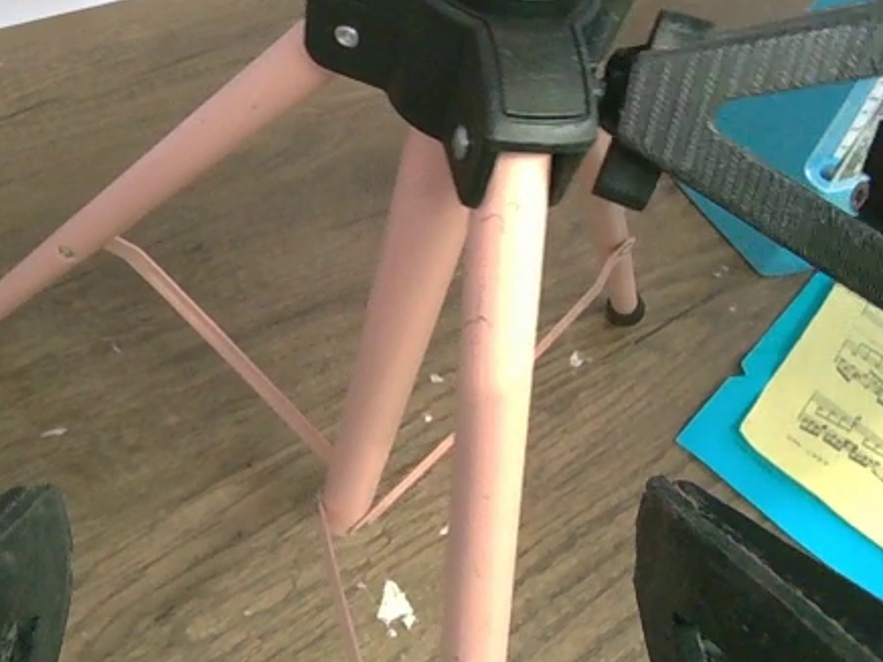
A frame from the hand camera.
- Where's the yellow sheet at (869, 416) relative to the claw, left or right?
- right
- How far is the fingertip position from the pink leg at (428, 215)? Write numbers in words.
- one hundred one millimetres
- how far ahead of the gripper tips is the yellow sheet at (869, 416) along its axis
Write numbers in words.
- two hundred sixty-two millimetres
